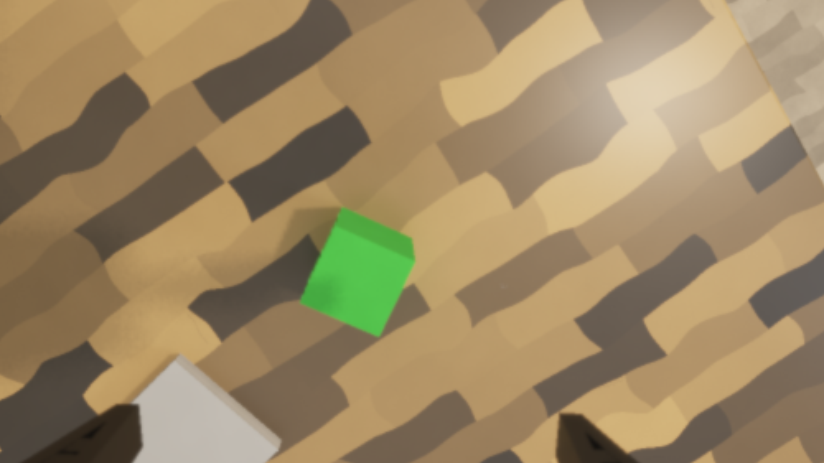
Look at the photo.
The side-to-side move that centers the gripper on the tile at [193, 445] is 7.3 centimetres to the left.
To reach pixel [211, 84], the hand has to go left.
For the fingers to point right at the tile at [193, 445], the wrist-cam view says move down.
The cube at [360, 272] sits 8.6 centimetres from the gripper's fingertips.
